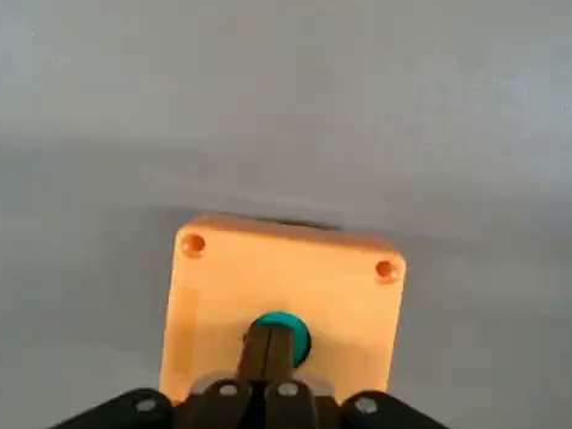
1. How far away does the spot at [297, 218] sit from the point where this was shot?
233mm.
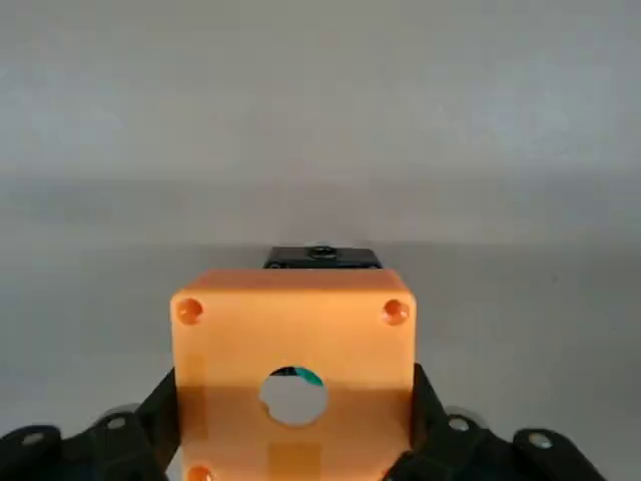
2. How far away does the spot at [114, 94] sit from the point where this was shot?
235mm.
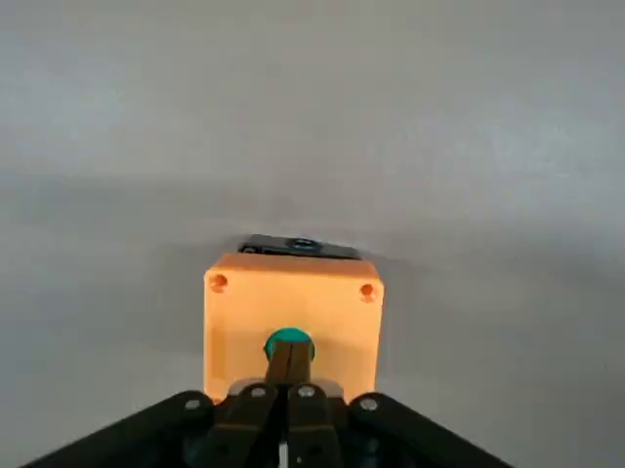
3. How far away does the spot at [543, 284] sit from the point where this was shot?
241mm.
